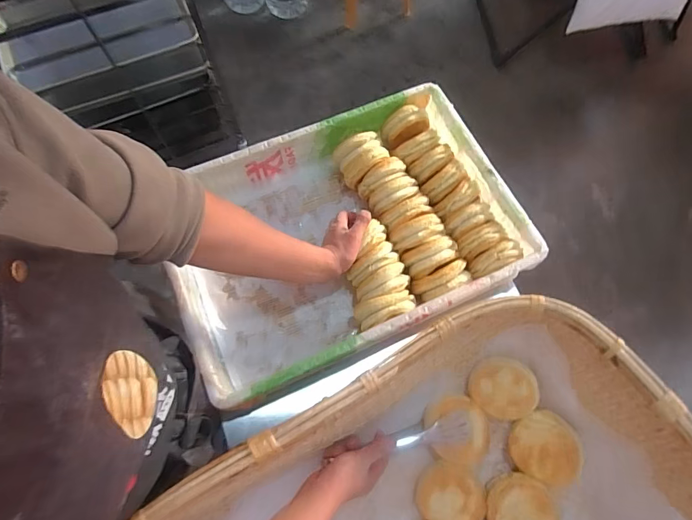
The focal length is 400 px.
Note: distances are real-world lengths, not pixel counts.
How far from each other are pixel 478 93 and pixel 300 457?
2.16 meters

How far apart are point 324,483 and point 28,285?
1.396 feet

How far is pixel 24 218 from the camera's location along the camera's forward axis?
10.63 inches

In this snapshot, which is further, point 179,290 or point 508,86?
point 508,86

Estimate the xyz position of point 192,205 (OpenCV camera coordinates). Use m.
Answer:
(-0.163, -0.058, 0.426)

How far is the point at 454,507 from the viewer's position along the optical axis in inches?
23.92

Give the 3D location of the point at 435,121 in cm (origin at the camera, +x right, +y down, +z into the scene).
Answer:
(18.1, -28.0, 81.0)

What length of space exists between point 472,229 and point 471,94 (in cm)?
181.1

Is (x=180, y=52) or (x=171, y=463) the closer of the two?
(x=171, y=463)

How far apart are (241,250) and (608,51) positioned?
202.4 centimetres

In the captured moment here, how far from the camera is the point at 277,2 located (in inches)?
84.07

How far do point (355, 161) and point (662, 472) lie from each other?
674 millimetres

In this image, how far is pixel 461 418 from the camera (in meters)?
0.64

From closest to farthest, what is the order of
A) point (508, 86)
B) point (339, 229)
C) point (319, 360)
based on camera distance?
point (319, 360)
point (339, 229)
point (508, 86)

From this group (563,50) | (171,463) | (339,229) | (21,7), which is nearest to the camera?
(171,463)

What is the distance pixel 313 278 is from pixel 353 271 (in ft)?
0.29

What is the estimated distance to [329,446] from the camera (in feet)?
2.04

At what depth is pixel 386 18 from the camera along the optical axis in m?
2.12

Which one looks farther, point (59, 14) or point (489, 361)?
point (59, 14)

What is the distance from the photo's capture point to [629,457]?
22.26 inches

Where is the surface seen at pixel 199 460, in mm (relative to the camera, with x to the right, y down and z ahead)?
(-187, 255, 510)

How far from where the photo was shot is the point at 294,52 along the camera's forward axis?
2.05 m

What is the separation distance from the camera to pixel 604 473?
589mm
